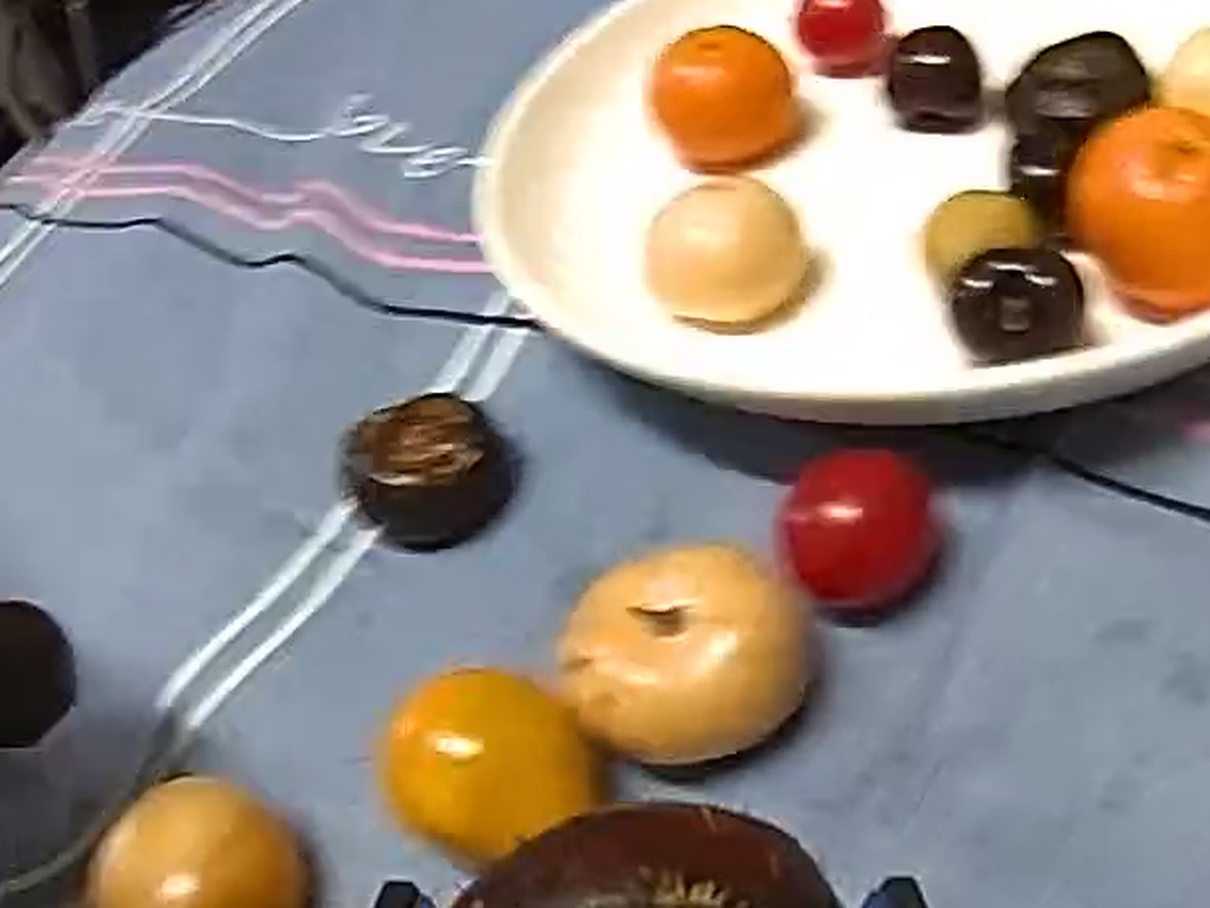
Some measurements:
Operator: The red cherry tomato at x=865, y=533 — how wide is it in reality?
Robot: About 31 mm, judging by the image.
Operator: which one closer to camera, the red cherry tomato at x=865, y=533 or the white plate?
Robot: The red cherry tomato, it seems.
